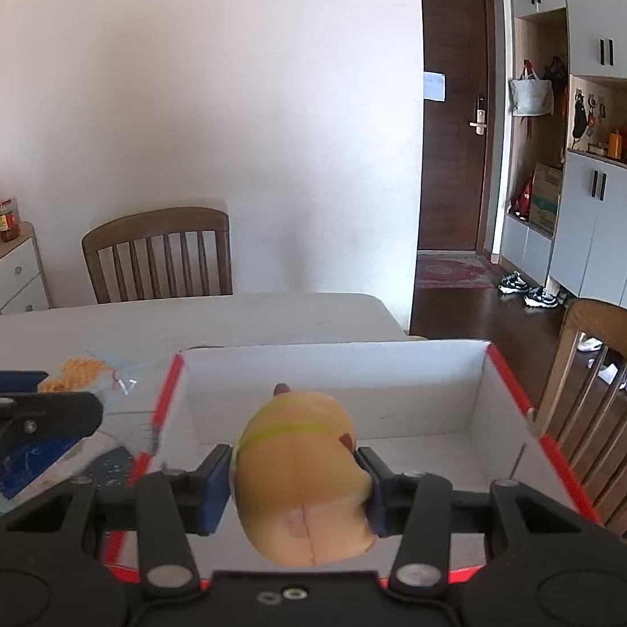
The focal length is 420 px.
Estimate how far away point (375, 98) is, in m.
1.053
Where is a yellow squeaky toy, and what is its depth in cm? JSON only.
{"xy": [303, 492], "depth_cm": 11.2}
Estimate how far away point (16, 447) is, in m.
0.120
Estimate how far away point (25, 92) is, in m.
0.928
